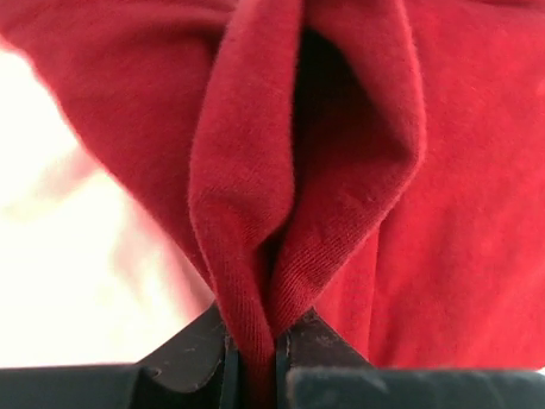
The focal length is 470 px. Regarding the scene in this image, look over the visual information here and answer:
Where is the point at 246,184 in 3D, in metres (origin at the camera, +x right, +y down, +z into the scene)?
(-0.005, -0.004, 0.098)

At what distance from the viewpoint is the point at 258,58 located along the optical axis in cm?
9.8

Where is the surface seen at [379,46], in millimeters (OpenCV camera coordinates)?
(23, -34, 100)

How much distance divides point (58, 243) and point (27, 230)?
0.012m

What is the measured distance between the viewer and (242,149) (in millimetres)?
98

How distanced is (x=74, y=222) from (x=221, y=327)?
0.379ft

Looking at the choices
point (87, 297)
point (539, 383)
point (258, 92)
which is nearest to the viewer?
point (539, 383)

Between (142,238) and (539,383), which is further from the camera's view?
(142,238)

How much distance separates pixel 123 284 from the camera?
0.198 meters

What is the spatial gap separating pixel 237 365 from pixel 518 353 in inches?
8.90

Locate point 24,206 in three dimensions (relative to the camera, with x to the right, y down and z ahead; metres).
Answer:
(-0.093, 0.001, 0.177)

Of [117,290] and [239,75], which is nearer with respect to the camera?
[239,75]

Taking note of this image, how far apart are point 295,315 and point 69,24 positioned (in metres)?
0.114

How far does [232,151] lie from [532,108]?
17.8 cm

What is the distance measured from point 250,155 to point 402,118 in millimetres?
34

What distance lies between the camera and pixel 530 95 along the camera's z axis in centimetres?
21.2

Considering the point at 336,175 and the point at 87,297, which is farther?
the point at 87,297

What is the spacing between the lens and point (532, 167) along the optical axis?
0.728 ft

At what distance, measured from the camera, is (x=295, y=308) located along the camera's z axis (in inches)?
3.71

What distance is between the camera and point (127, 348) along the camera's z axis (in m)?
0.206

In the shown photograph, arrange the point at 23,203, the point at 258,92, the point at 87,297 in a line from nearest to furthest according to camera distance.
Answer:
the point at 258,92, the point at 23,203, the point at 87,297

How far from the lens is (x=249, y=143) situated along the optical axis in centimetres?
9.8

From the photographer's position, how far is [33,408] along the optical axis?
31mm
